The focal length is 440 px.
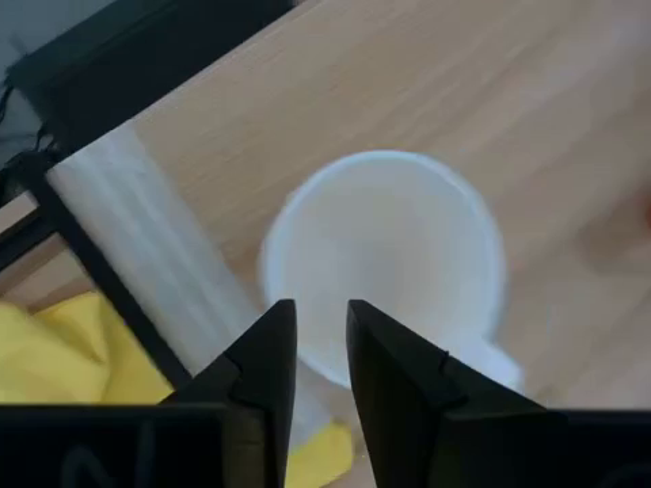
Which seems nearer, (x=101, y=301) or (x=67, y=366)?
(x=67, y=366)

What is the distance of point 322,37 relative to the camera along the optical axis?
30.1cm

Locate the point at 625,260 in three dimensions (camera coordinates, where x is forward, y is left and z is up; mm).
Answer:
(452, -293, -17)

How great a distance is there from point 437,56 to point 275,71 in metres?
0.197

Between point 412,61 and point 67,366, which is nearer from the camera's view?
point 67,366

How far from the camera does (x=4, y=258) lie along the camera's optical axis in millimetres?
320

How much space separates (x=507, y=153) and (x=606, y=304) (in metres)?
0.176

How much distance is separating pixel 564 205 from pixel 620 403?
7.84 inches

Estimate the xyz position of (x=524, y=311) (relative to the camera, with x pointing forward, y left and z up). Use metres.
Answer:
(0.426, -0.185, -0.063)

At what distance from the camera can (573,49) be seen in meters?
0.450

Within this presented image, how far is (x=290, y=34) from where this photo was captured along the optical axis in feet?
0.959

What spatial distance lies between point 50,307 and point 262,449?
0.358 meters

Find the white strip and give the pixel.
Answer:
(145, 244)

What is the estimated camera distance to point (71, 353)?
0.306 m

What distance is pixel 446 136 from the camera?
0.417m

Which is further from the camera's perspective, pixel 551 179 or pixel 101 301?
pixel 551 179

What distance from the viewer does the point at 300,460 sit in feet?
1.173

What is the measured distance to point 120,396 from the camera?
34.0 cm
